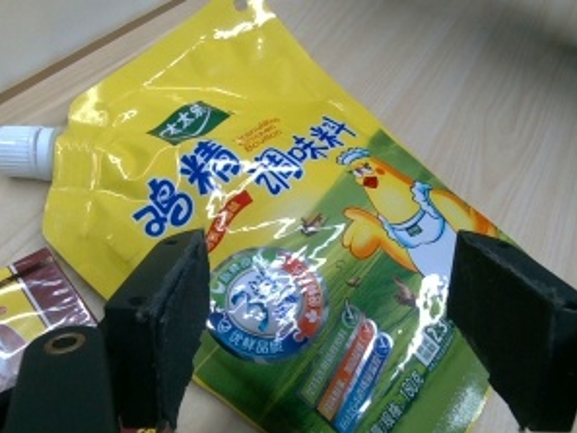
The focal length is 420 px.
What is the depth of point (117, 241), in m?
0.152
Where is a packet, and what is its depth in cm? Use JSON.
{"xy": [216, 140], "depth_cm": 17.6}
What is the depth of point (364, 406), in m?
0.132
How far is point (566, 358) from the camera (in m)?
0.068
